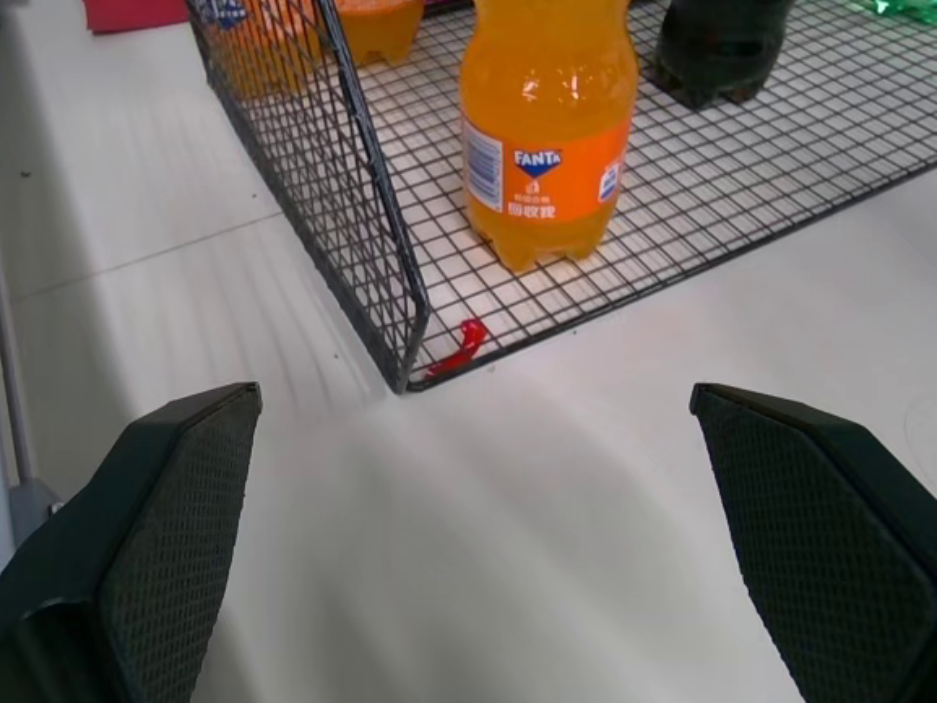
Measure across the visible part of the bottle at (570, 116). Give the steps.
Physical size: about 5.9 cm
Endpoints: (462, 116), (632, 116)
Size in pixels = 632 - 462 = 170 px
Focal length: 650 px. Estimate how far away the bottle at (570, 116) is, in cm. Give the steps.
Depth = focal length * physical size / size in pixels = 650 * 5.9 / 170 = 22.6 cm
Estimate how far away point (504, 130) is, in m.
0.221
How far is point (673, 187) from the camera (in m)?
0.302
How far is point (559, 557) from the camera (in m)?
0.197
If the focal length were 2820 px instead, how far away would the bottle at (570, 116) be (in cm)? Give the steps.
Depth = focal length * physical size / size in pixels = 2820 * 5.9 / 170 = 97.9 cm
